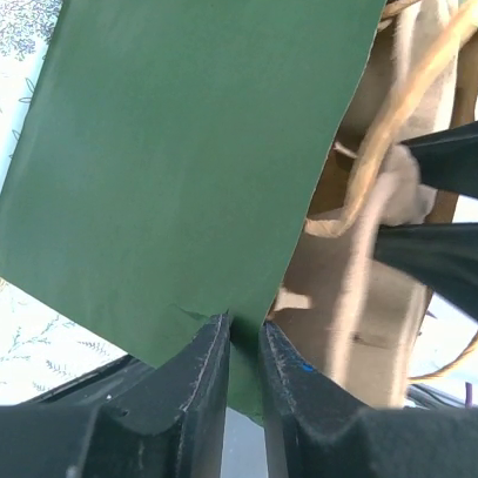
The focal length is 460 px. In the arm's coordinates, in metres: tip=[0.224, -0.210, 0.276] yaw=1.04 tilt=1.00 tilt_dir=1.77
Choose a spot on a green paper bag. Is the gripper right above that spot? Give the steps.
Green paper bag: pixel (189, 105)
Spot straight below the gripper: (235, 324)
Error right in the picture ~ 0.034 m, after correcting for the viewing angle (in raw pixels, the point is left of the landing spot)
Error up in the picture ~ 0.072 m
Picture right, in the arm's axes = (cos(yaw), sin(yaw)) = (cos(1.04), sin(1.04)) = (0.506, 0.862)
Picture up, in the arm's axes = (-sin(yaw), cos(yaw)) = (-0.862, 0.506)
Move = error right * picture right + error up * picture up = 0.034 * (0.506, 0.862) + 0.072 * (-0.862, 0.506) = (-0.045, 0.066) m
Target = tip + move = (0.224, -0.210) + (-0.045, 0.066) = (0.179, -0.144) m
Length of the move = sqrt((-0.045)**2 + 0.066**2) = 0.080 m
Lined up (within 0.02 m)? 0.080 >= 0.02, so no
